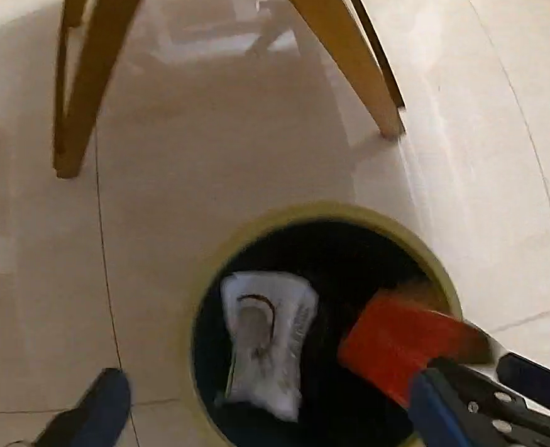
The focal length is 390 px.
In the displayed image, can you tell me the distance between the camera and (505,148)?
579 mm

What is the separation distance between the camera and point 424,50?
1.977 ft

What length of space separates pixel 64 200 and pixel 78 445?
53.0 centimetres

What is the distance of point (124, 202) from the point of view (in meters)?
0.525

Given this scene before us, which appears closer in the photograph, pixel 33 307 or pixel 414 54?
pixel 33 307

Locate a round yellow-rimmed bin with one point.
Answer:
(442,278)

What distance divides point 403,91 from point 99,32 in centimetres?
48.3

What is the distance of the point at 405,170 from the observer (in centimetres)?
55.5

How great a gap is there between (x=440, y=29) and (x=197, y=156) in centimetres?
50.7

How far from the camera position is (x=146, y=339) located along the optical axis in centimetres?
49.3

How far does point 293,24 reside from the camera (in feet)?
1.951

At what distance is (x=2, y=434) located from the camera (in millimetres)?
442

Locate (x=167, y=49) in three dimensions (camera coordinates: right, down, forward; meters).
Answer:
(-0.170, -0.286, 0.571)

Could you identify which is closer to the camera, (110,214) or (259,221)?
(259,221)

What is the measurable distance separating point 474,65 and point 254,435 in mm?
691

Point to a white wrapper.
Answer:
(268, 340)

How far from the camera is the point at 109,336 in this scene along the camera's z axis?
0.490m

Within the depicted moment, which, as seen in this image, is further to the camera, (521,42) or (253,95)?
(521,42)

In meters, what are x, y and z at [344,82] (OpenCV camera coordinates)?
(0.109, -0.224, 0.577)
